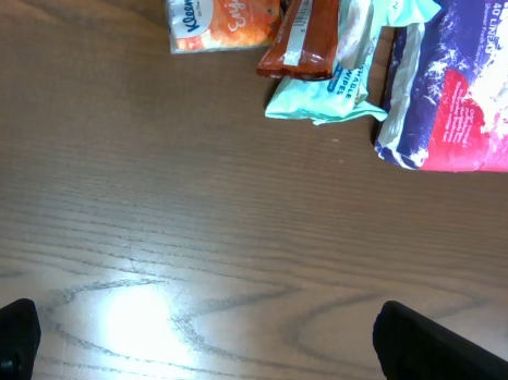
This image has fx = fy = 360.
The orange wrapper near (215, 25) sits 18.9 cm from the gripper's fingertips.
